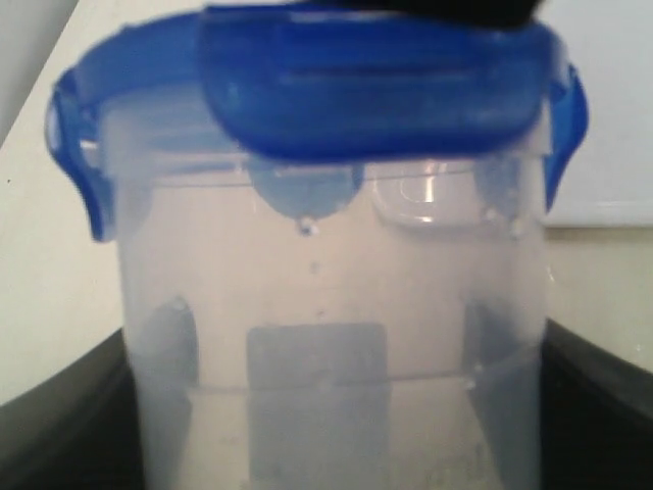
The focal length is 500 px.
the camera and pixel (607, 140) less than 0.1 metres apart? No
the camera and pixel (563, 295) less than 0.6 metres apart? Yes
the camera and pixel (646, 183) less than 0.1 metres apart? No
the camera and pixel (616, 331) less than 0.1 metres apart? No
